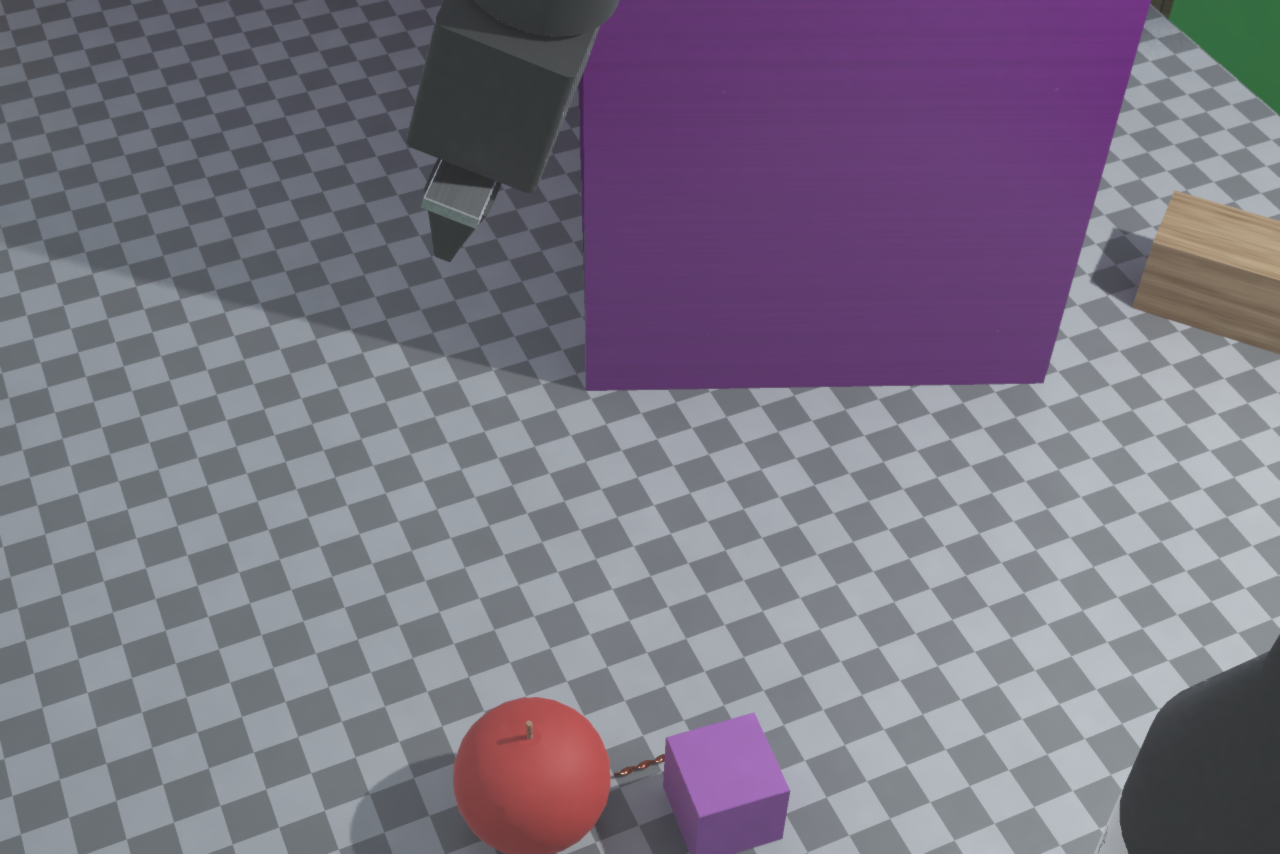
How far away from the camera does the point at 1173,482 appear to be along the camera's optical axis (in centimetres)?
86.8

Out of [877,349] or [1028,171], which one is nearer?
[1028,171]

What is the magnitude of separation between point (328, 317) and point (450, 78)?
1.314 ft

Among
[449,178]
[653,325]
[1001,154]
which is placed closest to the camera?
[449,178]

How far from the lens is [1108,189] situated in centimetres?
103.2

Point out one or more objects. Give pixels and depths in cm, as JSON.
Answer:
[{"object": "cube", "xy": [725, 787], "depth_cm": 69.4}]

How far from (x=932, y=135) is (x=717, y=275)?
5.12 inches

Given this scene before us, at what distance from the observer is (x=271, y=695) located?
2.520 ft

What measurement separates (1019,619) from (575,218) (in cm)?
36.8

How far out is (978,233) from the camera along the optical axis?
834 millimetres

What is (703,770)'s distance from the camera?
2.294ft

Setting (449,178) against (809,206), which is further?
(809,206)

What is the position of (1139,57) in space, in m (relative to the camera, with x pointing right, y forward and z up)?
(0.337, 1.129, 0.249)

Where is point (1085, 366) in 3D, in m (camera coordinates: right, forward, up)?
(0.246, 0.925, 0.033)

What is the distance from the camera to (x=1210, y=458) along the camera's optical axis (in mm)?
880

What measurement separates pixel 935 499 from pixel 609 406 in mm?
179

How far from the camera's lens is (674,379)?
2.956 ft

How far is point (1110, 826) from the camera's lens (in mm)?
577
